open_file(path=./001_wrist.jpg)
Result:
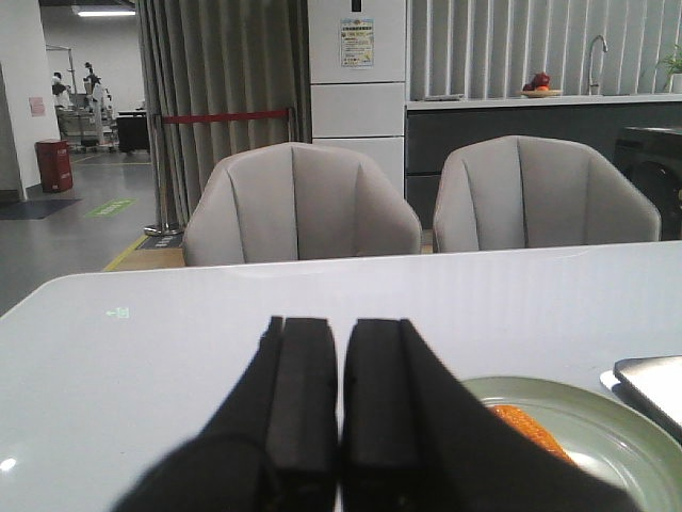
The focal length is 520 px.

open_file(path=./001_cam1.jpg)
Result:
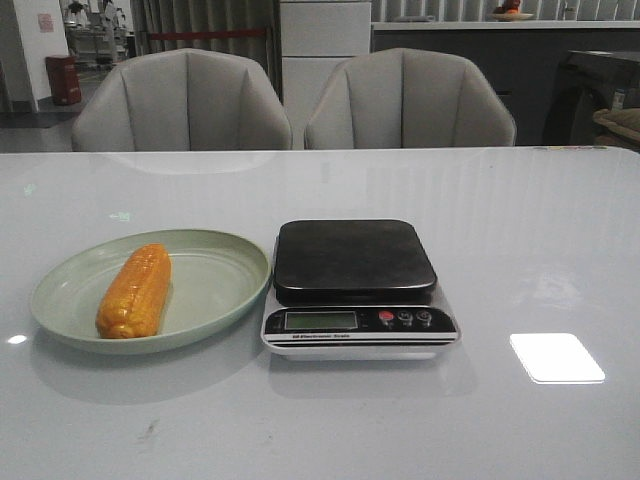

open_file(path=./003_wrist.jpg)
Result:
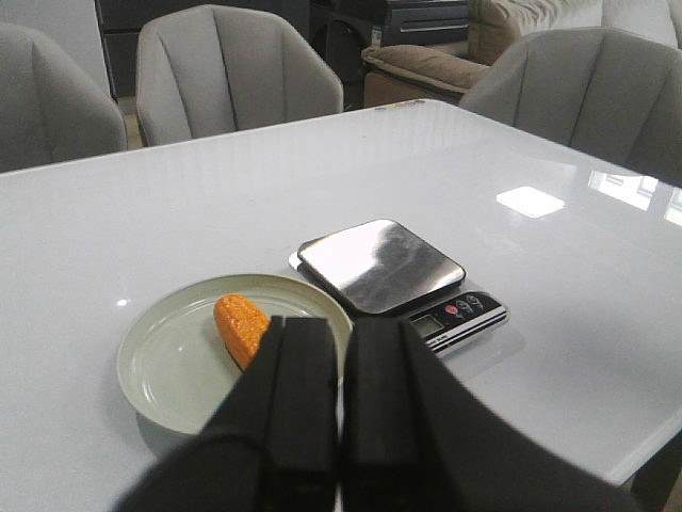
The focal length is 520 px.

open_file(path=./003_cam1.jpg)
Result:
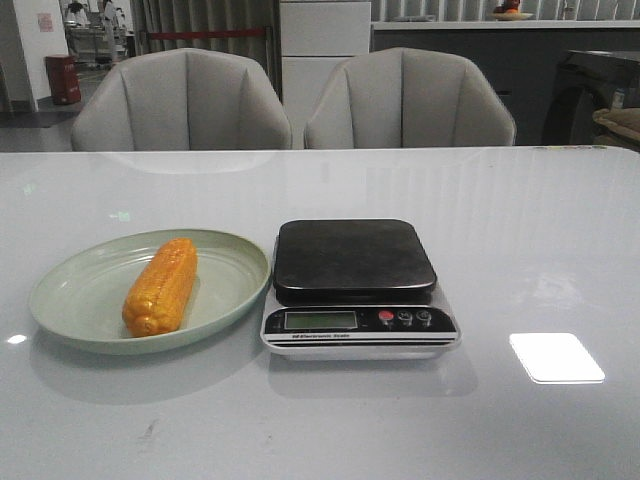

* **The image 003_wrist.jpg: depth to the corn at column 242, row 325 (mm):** 443
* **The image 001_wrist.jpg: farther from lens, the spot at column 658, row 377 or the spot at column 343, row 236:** spot at column 343, row 236
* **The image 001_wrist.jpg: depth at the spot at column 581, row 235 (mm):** 1196
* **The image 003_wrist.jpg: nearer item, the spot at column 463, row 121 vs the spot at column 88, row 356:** spot at column 88, row 356
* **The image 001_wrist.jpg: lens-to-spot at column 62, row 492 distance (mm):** 385
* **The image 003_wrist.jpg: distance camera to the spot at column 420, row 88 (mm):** 1855
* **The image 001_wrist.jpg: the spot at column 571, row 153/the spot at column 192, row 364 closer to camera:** spot at column 192, row 364
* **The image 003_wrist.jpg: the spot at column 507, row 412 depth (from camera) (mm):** 434
